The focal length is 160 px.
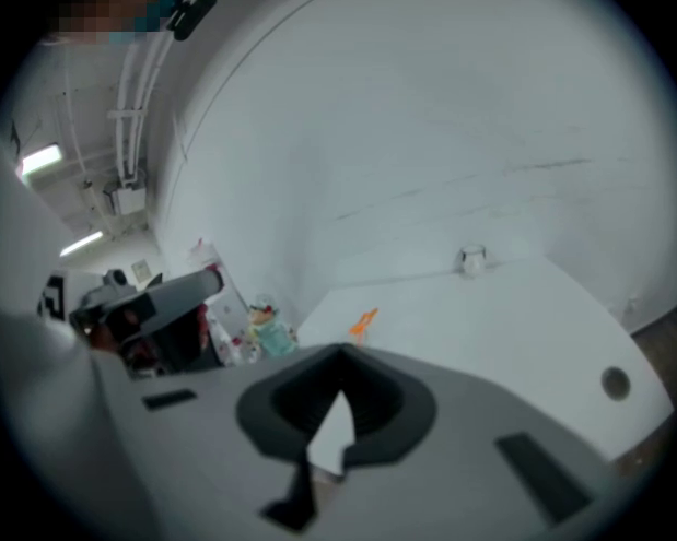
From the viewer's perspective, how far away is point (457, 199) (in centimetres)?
41.3

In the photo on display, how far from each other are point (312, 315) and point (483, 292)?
1.895 feet

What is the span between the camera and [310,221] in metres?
0.683

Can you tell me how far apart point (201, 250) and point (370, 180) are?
1401 mm

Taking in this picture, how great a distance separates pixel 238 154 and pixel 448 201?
1007 millimetres

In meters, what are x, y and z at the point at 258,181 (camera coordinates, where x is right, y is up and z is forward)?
(-0.400, 0.440, 0.713)

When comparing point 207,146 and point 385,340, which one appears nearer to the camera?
point 385,340

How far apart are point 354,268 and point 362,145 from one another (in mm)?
462

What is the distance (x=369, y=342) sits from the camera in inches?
15.48

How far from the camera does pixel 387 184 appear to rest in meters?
0.490

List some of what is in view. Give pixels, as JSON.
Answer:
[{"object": "small glass jar", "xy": [473, 258]}, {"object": "star stick", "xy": [361, 324]}]

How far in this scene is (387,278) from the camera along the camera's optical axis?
63.3cm

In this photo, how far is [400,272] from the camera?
59.9 centimetres

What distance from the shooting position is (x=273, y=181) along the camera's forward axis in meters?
0.675

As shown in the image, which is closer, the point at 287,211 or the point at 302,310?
the point at 287,211

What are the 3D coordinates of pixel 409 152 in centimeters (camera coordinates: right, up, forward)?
(22.0, 36.3, 41.6)

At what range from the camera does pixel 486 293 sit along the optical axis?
0.353 metres

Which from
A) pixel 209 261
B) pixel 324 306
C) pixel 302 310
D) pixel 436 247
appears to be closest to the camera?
pixel 436 247
